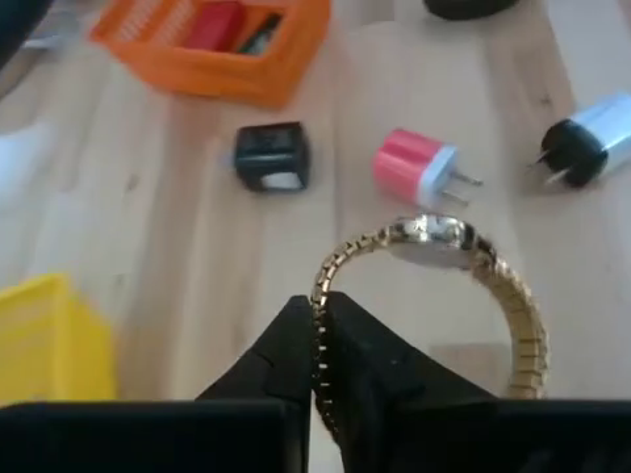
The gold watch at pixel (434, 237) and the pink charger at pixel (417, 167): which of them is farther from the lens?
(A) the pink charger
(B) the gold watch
A

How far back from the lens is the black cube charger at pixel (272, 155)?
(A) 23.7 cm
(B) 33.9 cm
A

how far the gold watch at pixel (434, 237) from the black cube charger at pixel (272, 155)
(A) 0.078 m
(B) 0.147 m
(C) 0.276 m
B

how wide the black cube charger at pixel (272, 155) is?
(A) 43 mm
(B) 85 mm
A

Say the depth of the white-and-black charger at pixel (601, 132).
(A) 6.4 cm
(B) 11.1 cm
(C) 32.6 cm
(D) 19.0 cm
D

